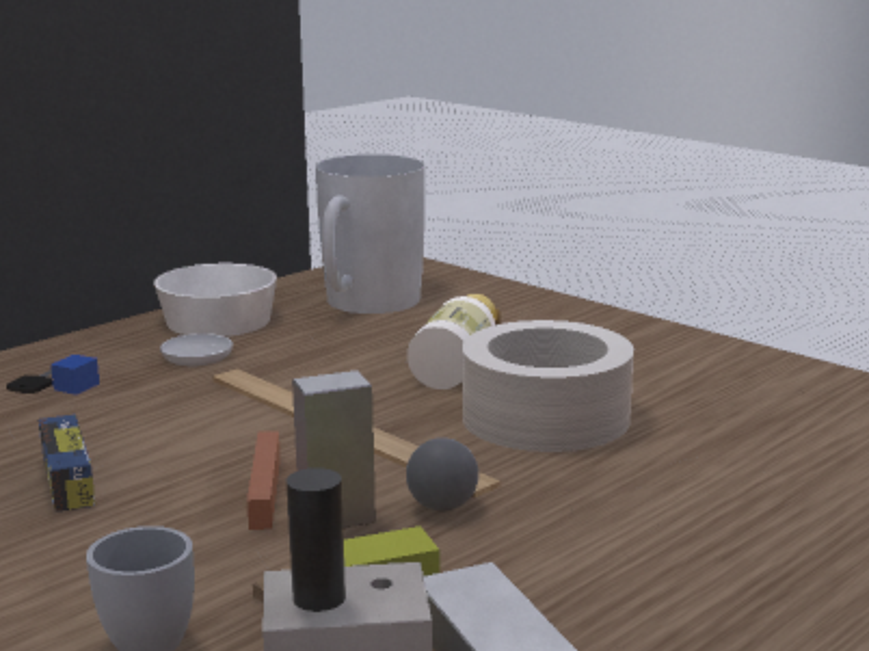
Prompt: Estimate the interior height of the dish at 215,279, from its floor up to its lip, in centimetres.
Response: Roughly 2.8 cm

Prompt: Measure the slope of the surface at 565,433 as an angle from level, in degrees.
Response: Roughly 90 deg

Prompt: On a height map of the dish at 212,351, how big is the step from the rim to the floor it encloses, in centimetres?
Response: Roughly 0.6 cm

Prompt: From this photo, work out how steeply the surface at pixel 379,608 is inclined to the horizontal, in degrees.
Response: Roughly 0 deg

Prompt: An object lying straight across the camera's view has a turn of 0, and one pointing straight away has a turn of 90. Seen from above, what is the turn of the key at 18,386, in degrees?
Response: Roughly 66 deg

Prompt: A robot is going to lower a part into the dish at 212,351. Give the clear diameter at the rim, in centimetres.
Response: Roughly 4.8 cm

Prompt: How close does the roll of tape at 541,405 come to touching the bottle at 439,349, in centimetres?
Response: Roughly 1.2 cm

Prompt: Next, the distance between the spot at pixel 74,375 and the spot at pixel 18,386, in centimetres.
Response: Roughly 4.3 cm

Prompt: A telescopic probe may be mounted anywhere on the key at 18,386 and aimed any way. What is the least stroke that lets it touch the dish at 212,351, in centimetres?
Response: Roughly 6.2 cm

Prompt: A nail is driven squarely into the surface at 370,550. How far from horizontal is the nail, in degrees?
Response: Roughly 89 deg

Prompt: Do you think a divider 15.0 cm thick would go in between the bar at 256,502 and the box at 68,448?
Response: No

